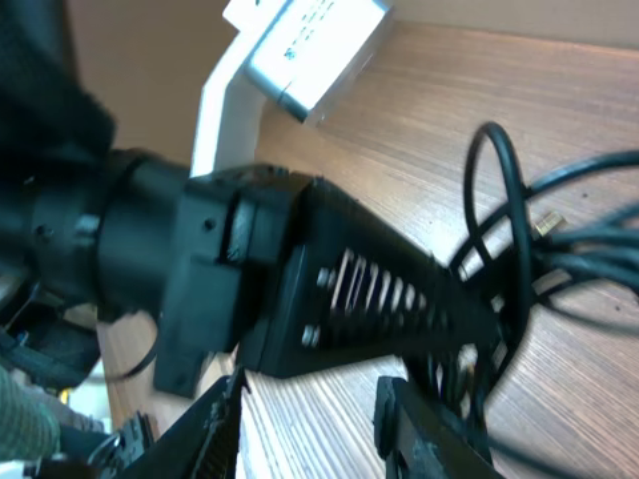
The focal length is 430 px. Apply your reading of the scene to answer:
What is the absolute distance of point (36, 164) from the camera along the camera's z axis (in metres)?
0.140

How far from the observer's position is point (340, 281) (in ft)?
0.455

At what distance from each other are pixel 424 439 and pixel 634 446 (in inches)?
13.08

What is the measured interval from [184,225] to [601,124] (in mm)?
506

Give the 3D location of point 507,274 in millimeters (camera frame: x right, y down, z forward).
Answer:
(64, 12, 148)

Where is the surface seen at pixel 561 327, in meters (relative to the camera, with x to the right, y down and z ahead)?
(0.206, 0.076, 0.370)

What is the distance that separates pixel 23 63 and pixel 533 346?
1.295ft

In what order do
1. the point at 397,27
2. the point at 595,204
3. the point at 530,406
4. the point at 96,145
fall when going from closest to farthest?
the point at 96,145, the point at 530,406, the point at 595,204, the point at 397,27

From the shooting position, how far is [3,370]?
0.739 metres

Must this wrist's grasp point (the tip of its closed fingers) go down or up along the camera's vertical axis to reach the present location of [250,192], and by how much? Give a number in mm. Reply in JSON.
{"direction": "up", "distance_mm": 47}

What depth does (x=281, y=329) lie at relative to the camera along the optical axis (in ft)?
0.448

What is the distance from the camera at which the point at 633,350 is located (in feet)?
1.098

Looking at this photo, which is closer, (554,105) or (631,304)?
(631,304)

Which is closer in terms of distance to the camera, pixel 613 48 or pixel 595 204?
pixel 595 204

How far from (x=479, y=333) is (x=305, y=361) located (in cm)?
6.1

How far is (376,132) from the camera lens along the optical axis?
26.00 inches

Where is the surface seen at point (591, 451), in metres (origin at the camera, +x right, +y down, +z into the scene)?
(0.197, 0.153, 0.312)

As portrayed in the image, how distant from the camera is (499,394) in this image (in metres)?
0.364

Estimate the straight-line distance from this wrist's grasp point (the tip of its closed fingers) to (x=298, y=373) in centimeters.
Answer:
4.9

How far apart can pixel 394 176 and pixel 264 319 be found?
47.5 centimetres

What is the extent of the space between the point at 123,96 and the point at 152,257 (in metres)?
0.706

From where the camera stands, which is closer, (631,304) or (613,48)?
(631,304)

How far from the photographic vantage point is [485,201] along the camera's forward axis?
19.12 inches

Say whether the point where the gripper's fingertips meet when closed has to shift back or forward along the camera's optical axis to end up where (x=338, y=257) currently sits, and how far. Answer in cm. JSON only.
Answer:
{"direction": "forward", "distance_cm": 4.1}

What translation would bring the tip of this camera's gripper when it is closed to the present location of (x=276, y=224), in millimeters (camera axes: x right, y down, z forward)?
(-10, -39, 19)

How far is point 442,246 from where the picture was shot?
1.572ft

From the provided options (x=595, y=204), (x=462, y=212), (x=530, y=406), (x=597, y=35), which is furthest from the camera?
(x=597, y=35)
